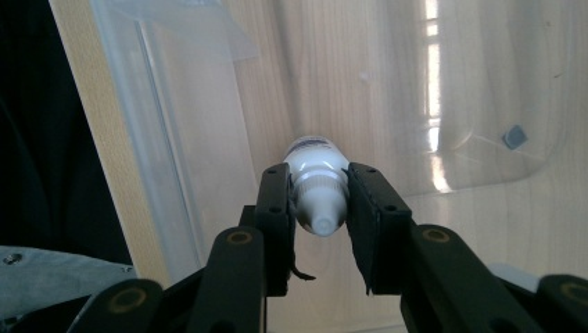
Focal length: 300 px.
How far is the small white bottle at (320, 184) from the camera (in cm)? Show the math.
True span ≈ 1.8 cm
Opposite edges: (294, 191), (347, 179)
Apparent span = √((347 - 294)² + (191 - 179)²) = 54 px
Depth = focal length × true span / apparent span = 300 × 1.8 / 54 = 10.0 cm
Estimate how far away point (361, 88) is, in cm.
16.1
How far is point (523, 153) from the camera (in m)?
0.17
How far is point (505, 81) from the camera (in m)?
0.16
